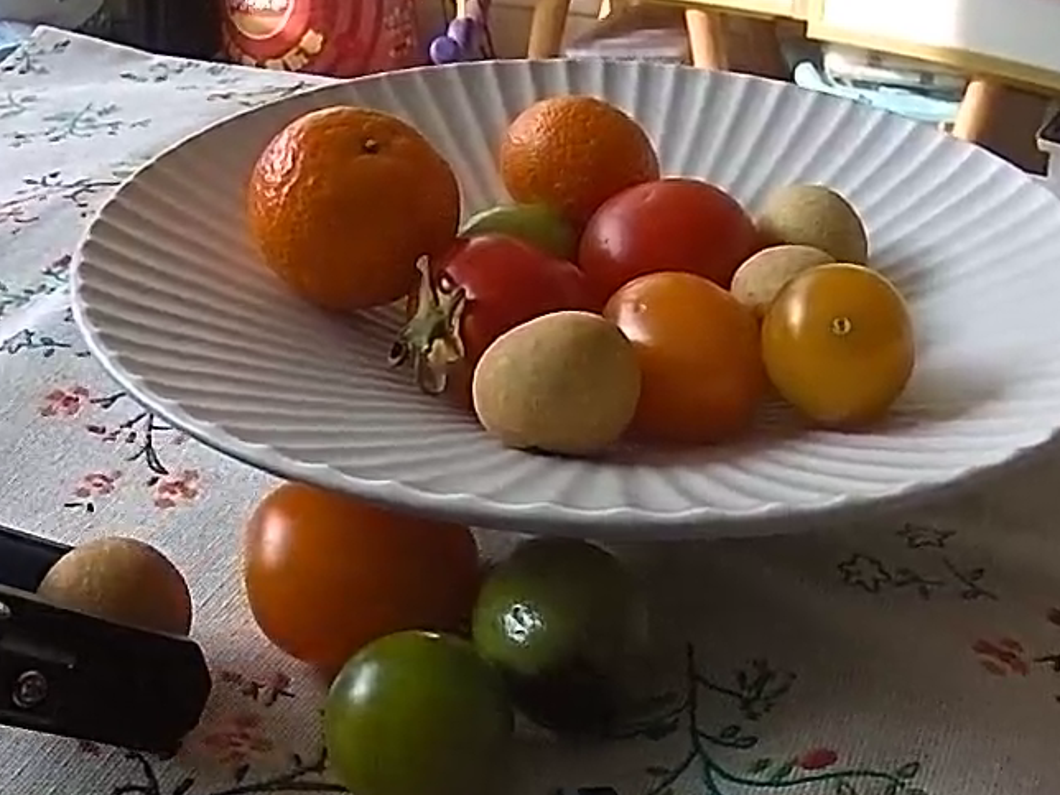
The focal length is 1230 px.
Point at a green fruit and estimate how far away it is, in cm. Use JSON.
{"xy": [418, 720], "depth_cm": 16.0}
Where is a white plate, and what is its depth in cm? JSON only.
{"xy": [1013, 288], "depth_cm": 22.7}
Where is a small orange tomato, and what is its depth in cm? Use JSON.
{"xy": [692, 333], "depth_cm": 21.1}
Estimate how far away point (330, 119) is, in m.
0.233
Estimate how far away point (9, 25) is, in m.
1.442
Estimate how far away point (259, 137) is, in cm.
28.4
